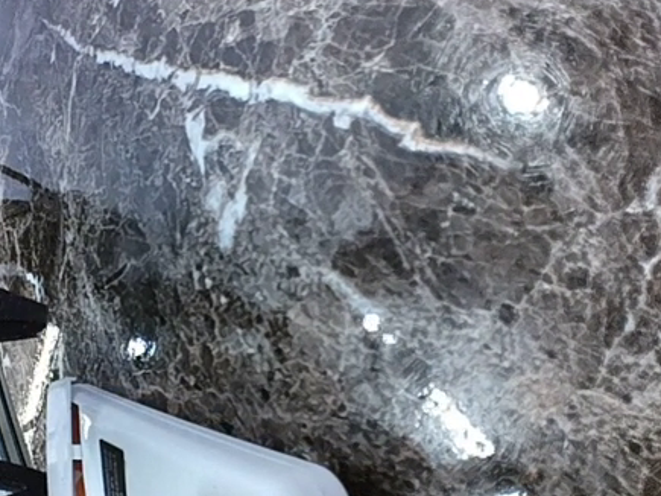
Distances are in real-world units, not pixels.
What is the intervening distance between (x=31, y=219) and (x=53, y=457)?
0.439 feet

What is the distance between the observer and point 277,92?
0.387 ft

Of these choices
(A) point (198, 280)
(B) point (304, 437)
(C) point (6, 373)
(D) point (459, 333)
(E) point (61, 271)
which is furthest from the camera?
(C) point (6, 373)

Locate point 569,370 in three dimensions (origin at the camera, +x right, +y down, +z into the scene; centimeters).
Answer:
(3.7, 1.8, 7.3)

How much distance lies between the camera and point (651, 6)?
6.6 cm

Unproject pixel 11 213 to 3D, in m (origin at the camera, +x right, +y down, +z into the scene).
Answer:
(-0.179, -0.023, 0.256)

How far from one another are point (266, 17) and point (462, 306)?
0.085 metres

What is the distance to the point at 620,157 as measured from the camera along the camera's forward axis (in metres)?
0.070

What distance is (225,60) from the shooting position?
0.132 m

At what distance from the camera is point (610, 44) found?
7.1 cm

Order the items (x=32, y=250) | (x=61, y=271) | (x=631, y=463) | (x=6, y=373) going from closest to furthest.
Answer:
(x=631, y=463), (x=61, y=271), (x=32, y=250), (x=6, y=373)

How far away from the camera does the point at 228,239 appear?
0.412ft

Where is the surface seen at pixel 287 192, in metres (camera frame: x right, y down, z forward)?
(-0.009, -0.012, 0.113)

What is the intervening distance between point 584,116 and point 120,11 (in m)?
0.174

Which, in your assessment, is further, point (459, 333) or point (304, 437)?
point (304, 437)

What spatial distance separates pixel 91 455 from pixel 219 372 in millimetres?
52

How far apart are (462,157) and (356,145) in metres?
0.024

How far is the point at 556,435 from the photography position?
0.073 m

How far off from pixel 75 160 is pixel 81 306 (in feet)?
0.200

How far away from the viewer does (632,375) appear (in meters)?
0.066

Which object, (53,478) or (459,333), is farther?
(53,478)

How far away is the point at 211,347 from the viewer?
0.128 m

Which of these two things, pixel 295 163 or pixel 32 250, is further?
pixel 32 250
